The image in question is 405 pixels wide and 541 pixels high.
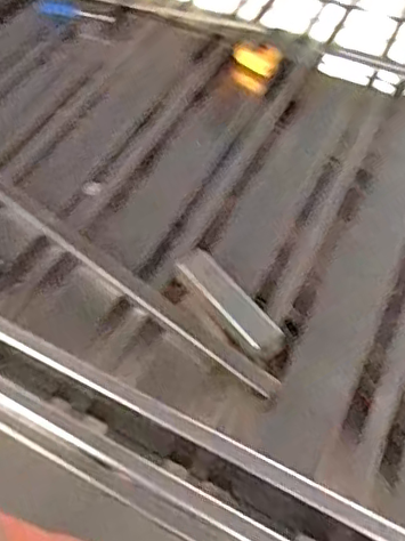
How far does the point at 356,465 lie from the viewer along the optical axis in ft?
2.544

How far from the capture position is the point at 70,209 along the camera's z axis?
3.217 ft

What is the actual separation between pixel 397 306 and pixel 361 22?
724 millimetres

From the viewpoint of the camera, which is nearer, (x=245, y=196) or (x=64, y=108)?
(x=245, y=196)

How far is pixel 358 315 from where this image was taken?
0.893m

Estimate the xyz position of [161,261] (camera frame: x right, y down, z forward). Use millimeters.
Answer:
(-59, -13, 914)

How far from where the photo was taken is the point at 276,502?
735 millimetres

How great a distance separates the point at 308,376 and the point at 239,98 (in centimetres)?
56.5

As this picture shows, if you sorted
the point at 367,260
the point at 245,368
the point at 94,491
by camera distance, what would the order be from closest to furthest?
the point at 94,491 < the point at 245,368 < the point at 367,260

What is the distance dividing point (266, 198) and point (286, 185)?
1.84 inches

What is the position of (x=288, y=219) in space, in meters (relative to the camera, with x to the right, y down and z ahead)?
(0.133, -0.081, 1.001)

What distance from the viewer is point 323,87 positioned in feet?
3.922

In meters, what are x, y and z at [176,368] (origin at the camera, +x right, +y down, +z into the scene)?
(-0.035, 0.125, 0.853)

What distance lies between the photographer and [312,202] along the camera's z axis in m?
1.027

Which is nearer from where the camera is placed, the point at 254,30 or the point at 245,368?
the point at 245,368

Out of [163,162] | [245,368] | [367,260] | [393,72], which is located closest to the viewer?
[245,368]

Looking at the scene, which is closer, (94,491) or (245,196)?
(94,491)

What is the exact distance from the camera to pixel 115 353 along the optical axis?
864 mm

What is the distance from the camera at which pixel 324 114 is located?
113.5cm

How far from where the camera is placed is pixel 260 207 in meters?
1.010

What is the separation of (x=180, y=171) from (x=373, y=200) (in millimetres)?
314

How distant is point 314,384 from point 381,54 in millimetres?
772

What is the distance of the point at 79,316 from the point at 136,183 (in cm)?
27.2
